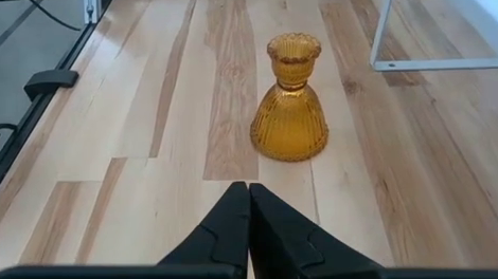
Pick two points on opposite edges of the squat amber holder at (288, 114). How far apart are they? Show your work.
Physical size ≈ 10.2 cm
Opposite edges: (289, 33), (289, 161)
Apparent size = 161 − 33 = 128 px
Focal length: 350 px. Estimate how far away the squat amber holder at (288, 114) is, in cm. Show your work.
Depth = focal length × physical size ÷ apparent size = 350 × 10.2 ÷ 128 = 27.9 cm
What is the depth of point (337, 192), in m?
0.262
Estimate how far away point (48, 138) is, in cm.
33.8
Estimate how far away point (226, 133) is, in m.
0.318
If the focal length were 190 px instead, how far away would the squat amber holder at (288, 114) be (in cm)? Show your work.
Depth = focal length × physical size ÷ apparent size = 190 × 10.2 ÷ 128 = 15.1 cm
